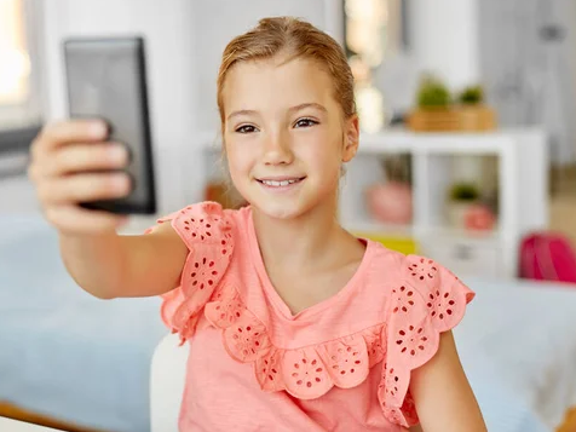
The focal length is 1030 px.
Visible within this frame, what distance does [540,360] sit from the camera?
6.46ft

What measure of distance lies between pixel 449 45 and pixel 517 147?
154 cm

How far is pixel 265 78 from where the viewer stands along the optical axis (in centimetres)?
101

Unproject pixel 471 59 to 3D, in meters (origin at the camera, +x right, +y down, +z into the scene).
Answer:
(0.84, -0.71, 4.74)

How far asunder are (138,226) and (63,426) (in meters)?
1.07

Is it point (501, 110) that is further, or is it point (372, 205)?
point (501, 110)

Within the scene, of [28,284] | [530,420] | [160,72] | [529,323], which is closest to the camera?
[530,420]

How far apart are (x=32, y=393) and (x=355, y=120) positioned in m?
1.38

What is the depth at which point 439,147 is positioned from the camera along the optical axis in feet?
11.6

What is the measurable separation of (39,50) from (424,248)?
1.45m

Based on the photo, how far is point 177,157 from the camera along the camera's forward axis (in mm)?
3732

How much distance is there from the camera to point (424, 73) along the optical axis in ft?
14.4

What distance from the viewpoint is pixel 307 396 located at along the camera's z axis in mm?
1053

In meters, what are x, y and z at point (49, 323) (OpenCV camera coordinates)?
(-0.53, 0.24, 2.31)

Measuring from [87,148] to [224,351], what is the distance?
48cm

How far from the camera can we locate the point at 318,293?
108cm

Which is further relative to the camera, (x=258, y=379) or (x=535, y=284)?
(x=535, y=284)

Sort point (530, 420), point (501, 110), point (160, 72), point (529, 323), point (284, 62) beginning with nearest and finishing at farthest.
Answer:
1. point (284, 62)
2. point (530, 420)
3. point (529, 323)
4. point (160, 72)
5. point (501, 110)

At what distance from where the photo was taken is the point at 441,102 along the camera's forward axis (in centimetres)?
359

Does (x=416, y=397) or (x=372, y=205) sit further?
(x=372, y=205)

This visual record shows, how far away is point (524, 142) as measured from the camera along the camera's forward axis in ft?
11.2

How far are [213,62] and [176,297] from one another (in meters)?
2.80

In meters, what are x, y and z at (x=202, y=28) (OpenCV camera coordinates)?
(-0.31, -0.69, 3.77)
